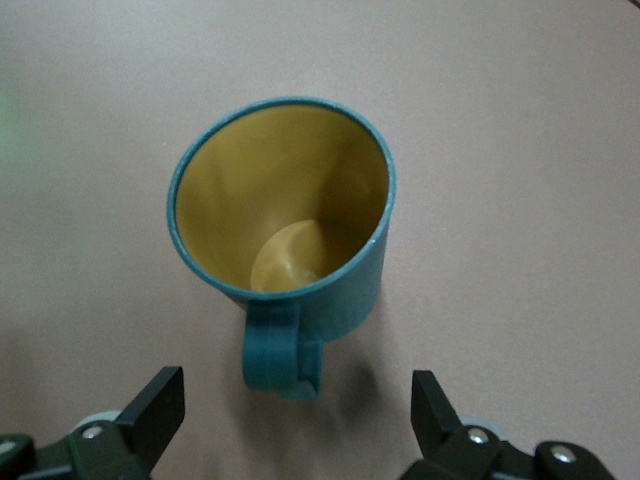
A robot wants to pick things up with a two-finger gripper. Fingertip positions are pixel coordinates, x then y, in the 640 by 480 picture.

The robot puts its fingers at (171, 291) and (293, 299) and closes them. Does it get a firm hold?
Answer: No

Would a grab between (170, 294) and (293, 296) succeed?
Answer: No

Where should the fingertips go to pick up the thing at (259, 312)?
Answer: [[190, 277], [405, 205]]

